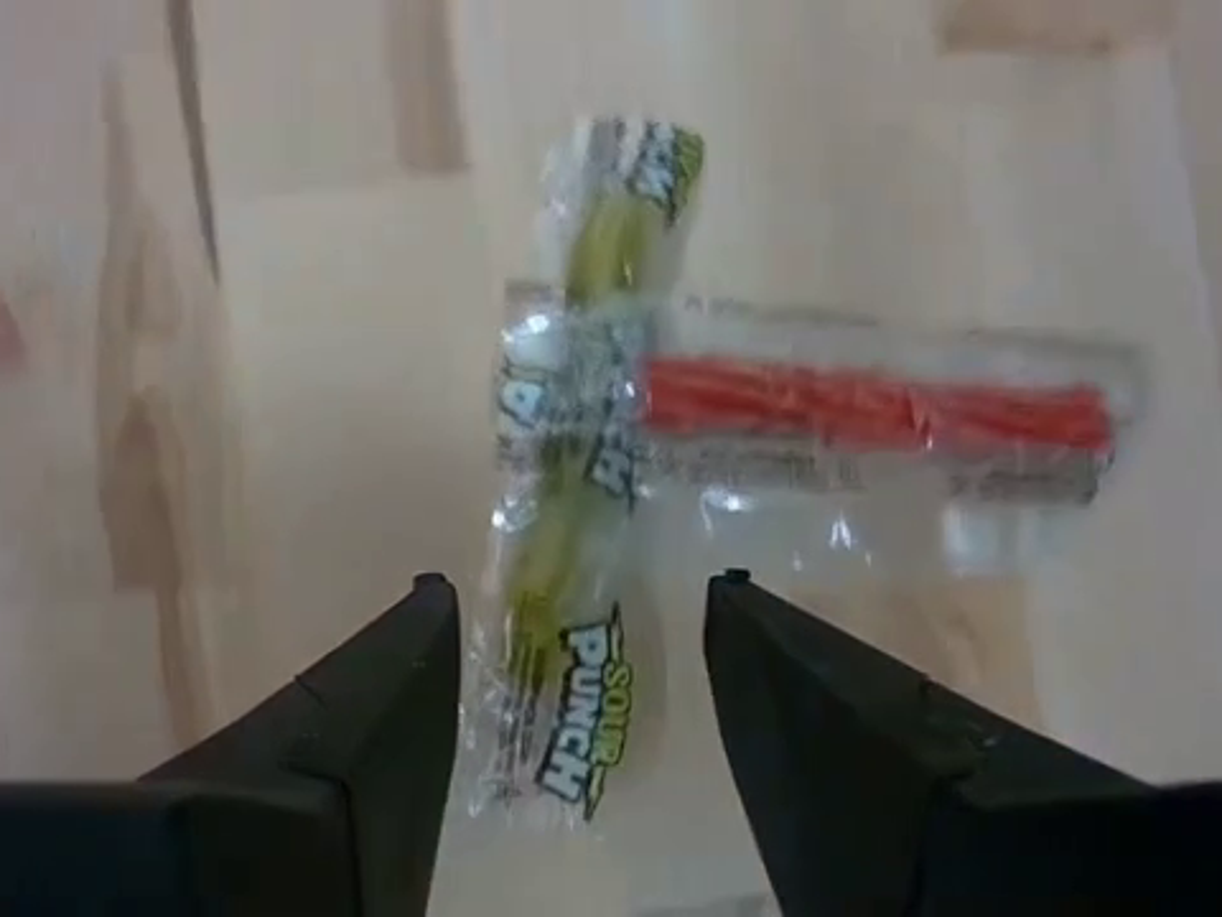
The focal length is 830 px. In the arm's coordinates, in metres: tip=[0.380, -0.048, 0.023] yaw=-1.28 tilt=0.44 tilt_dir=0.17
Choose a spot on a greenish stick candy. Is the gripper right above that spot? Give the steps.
Greenish stick candy: at (576, 485)
Where the gripper would land: (563, 596)
Error right in the image ~ 0.002 m
Error up in the image ~ 0.018 m
Image right, in the arm's axes = (cos(yaw), sin(yaw)) = (cos(-1.28), sin(-1.28)) = (0.287, -0.958)
Image up, in the arm's axes = (-sin(yaw), cos(yaw)) = (0.958, 0.287)
Move = error right * image right + error up * image up = 0.002 * (0.287, -0.958) + 0.018 * (0.958, 0.287) = (0.018, 0.003) m
Target = tip + move = (0.380, -0.048) + (0.018, 0.003) = (0.398, -0.045) m
Distance to move = sqrt(0.018**2 + 0.003**2) = 0.018 m
Lined up (within 0.02 m)? 0.018 < 0.02, so yes
